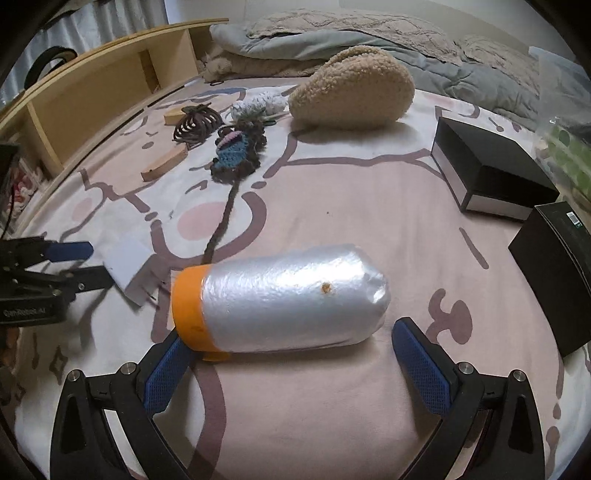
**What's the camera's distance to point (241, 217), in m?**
0.163 metres

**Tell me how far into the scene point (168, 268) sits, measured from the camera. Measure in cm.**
13.8 centimetres

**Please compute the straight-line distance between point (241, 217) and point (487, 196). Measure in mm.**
193 millimetres

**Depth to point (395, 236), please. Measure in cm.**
13.6 centimetres

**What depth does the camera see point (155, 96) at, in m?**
0.533 metres

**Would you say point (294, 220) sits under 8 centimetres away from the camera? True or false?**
false

